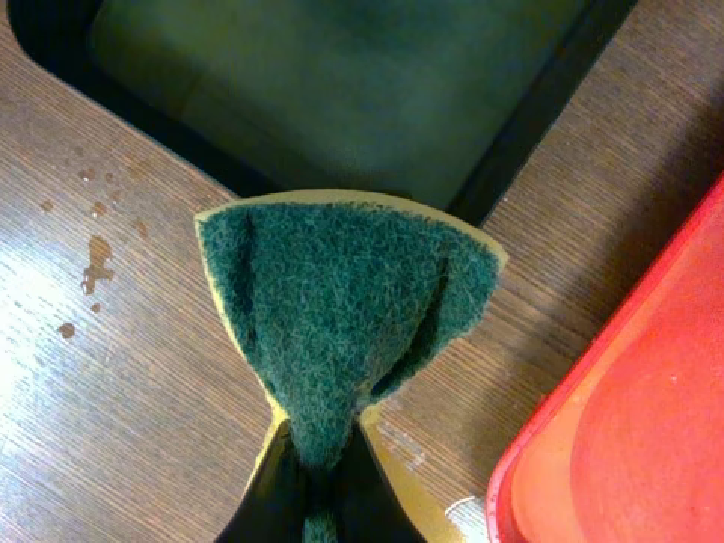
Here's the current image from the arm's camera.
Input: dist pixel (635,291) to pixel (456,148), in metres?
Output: 0.092m
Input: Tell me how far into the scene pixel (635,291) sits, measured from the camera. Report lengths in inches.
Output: 8.0in
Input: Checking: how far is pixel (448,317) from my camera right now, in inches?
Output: 3.2in
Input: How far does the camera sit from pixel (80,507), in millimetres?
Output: 232mm
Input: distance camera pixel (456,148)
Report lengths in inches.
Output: 8.1in
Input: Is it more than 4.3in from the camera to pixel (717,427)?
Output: Yes
